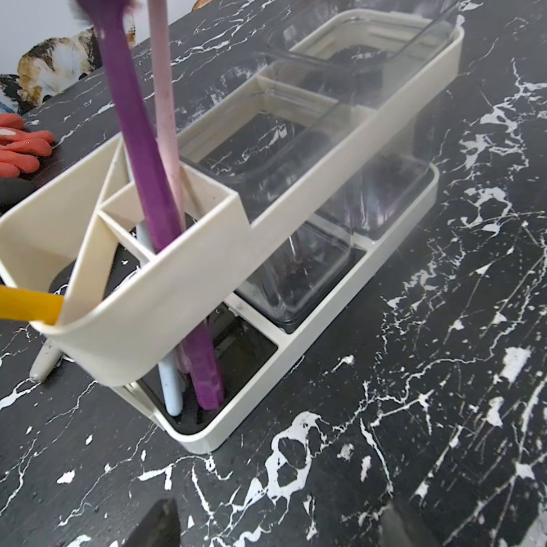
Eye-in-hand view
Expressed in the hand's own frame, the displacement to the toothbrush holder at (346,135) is 27mm to the right, 75mm up and 108mm forward.
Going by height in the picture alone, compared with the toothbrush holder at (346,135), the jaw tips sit lower.
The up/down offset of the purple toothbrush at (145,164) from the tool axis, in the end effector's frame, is 70mm up.
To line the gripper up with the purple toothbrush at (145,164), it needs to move 44mm to the left.
